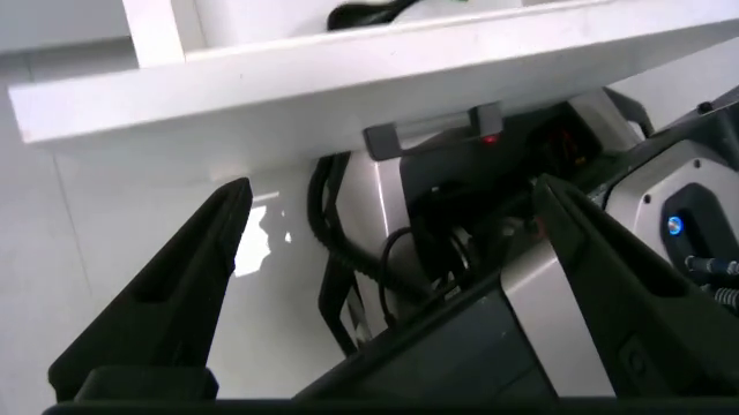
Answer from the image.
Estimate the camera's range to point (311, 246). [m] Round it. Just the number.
0.66
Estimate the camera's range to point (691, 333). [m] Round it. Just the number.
0.07
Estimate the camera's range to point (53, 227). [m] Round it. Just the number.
0.57
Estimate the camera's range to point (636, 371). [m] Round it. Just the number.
0.08
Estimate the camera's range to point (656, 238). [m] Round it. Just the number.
0.31
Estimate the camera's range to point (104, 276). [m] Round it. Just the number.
0.58
